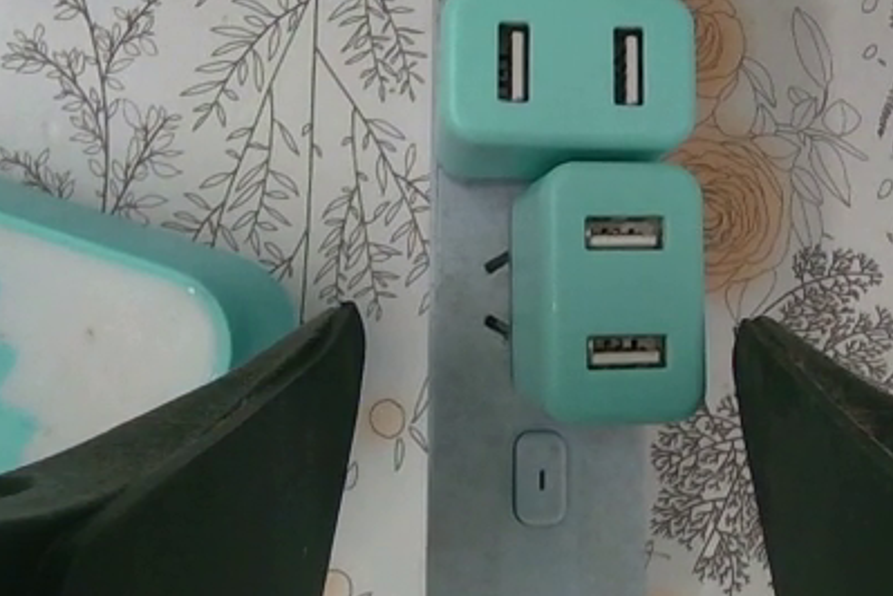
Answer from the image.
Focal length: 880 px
Input: Which side of the fingers is the USB chargers @ (565, 79) on, and how far over?
Output: 0.3 cm right
Input: Is the power strip @ (475, 583) at a distance of less than 4 cm from the tips of the gripper fingers? (yes/no)
Output: no
Input: How far is the USB chargers @ (565, 79) beyond where the jaws currently end, along the gripper axis?
Output: ~2.2 cm
